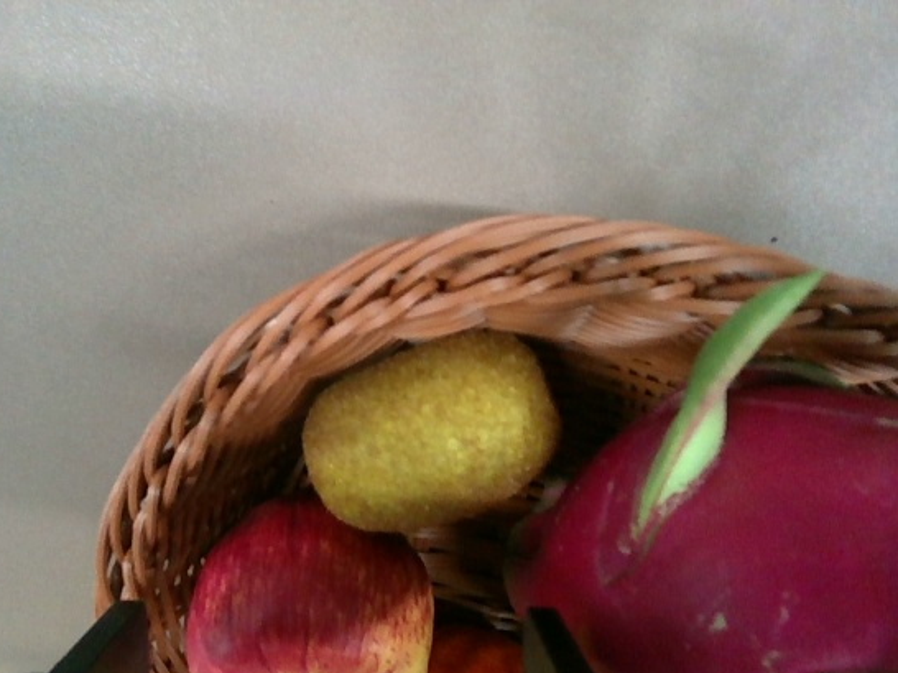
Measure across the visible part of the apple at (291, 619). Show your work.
True span ≈ 6.7 cm
Opposite edges: (194, 593), (429, 656)
Span in the image = √((429 - 194)² + (656 - 593)²) = 243 px
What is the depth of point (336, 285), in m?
0.141
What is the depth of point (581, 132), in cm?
18.3
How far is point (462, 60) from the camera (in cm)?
17.9
